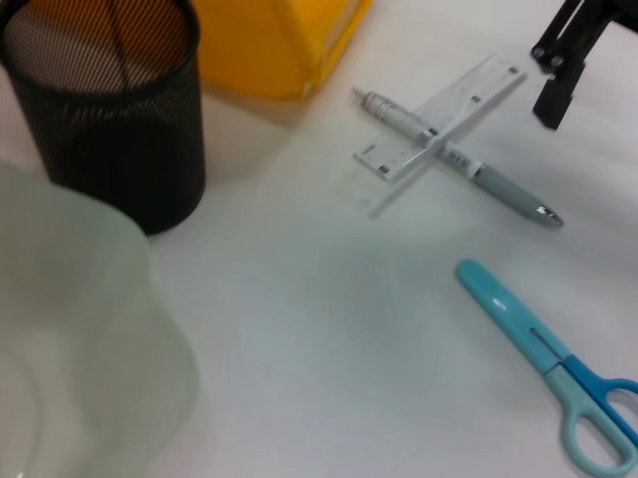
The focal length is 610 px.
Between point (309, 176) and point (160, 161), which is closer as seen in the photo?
point (160, 161)

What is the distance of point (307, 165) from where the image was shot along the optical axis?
360 mm

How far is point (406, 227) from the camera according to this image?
34.4cm

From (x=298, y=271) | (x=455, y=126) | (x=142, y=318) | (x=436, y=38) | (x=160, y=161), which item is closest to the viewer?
(x=142, y=318)

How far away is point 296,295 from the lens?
0.314m

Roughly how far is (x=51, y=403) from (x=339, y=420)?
0.421ft

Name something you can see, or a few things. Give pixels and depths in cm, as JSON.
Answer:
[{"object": "ruler", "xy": [439, 123], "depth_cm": 37.6}, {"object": "pen", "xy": [469, 164], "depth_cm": 36.3}]

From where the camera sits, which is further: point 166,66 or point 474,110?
point 474,110

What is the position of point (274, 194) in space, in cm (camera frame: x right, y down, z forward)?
(-2.1, -2.7, 34.6)

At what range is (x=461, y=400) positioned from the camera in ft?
0.965

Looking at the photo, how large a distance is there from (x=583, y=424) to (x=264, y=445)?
0.506 feet

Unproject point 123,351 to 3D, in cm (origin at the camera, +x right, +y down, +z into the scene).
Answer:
(-7.9, 4.6, 25.6)

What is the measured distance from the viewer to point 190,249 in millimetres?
321

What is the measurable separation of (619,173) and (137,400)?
1.042ft

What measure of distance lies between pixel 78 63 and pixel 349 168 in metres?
0.157

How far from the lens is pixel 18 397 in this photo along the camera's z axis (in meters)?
0.269

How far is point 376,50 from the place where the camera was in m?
0.421

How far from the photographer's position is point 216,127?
368mm
